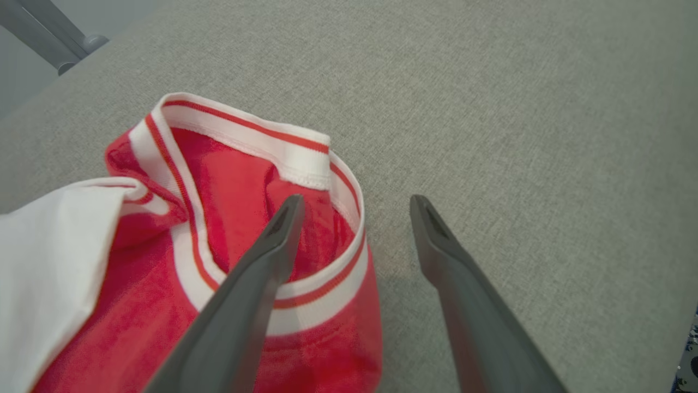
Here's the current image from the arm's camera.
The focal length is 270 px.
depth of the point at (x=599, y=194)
14.2 centimetres
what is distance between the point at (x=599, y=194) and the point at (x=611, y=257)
3.4 centimetres
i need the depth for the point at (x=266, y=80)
16.3 centimetres
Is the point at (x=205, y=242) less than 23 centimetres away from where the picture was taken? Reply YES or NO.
YES
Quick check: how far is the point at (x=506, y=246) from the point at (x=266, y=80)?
16.2 centimetres
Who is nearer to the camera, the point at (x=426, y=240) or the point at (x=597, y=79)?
The point at (x=426, y=240)
